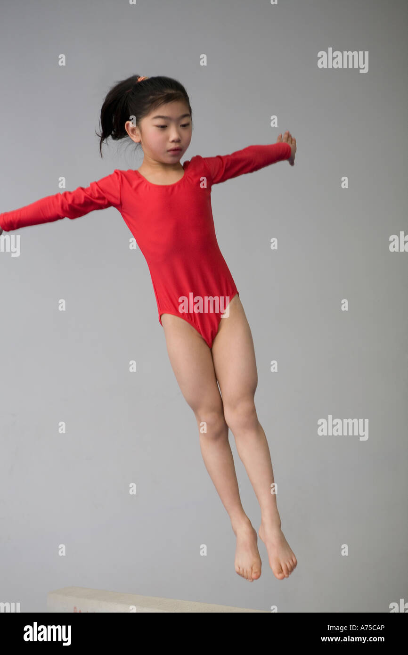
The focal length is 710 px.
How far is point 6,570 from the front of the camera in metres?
3.85

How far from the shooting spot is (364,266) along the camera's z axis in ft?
12.3

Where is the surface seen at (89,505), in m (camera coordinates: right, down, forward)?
(-0.62, 0.97, 3.83)

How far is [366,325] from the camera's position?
3746 mm

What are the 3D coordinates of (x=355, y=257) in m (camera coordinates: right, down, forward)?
(0.81, -0.37, 3.75)

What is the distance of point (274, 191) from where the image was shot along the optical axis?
3777mm

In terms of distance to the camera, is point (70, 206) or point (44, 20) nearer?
point (70, 206)

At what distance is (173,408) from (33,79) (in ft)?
6.43

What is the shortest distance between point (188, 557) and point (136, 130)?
2376mm

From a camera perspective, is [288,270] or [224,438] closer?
[224,438]

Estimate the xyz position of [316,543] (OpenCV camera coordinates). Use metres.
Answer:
(0.60, 1.14, 3.73)

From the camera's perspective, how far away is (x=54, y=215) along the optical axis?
2.36m

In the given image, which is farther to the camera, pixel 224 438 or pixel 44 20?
pixel 44 20

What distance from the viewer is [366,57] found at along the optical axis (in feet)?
12.1

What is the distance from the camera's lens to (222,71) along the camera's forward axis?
3.76m

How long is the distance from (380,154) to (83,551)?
2663mm

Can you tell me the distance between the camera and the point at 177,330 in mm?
2334

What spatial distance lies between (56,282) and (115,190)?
1622 mm

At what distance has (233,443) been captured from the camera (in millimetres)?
4094

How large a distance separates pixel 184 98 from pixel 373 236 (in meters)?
1.76

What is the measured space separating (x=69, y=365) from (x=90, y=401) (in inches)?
8.9
